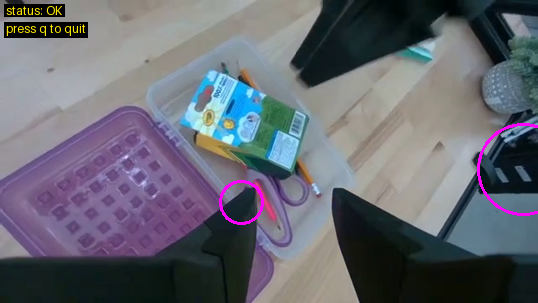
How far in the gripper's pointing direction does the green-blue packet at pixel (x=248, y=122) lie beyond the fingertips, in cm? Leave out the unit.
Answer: 16.3
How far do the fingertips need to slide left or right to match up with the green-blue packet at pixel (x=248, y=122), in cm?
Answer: left 3.3
